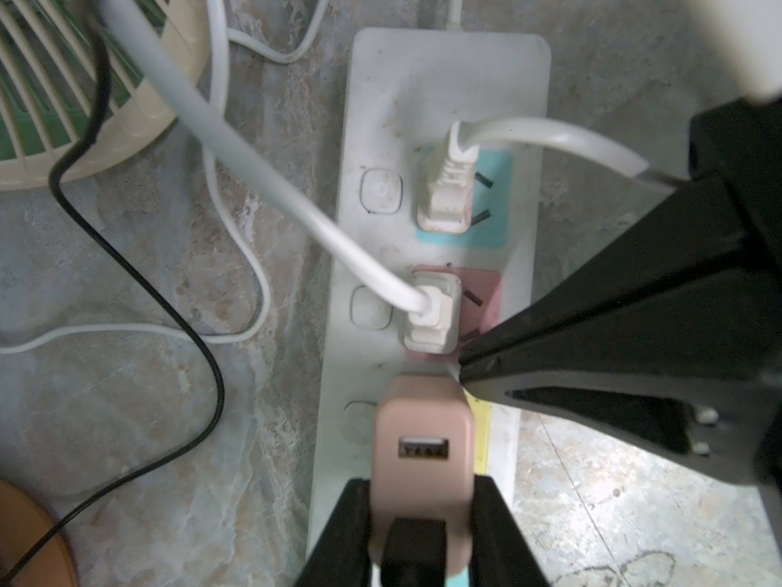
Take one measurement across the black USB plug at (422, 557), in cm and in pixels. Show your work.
True size ≈ 1.3 cm
Opposite edges: (382, 556), (445, 558)
Apparent size = sqrt((445 - 382)^2 + (558 - 556)^2) = 63 px
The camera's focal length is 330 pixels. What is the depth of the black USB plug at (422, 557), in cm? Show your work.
Depth = focal length * true size / apparent size = 330 * 1.3 / 63 = 6.8 cm
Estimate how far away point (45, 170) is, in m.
0.144
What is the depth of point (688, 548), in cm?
14.8
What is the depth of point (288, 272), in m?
0.158
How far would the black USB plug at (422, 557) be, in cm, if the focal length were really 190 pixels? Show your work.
Depth = focal length * true size / apparent size = 190 * 1.3 / 63 = 3.9 cm
